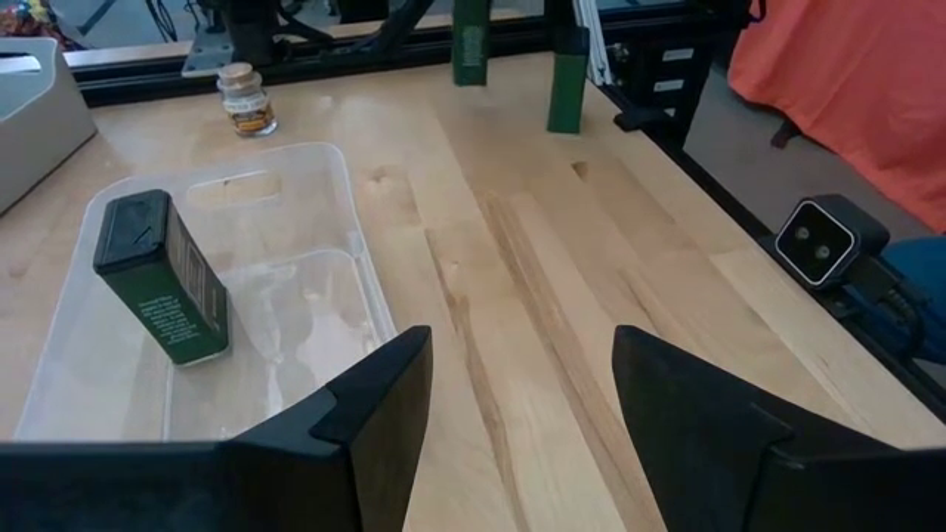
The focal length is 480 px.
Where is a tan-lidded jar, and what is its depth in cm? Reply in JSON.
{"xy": [247, 105], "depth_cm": 44.9}
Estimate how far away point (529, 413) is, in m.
0.256
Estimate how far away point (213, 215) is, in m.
0.380
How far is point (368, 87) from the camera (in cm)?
54.0
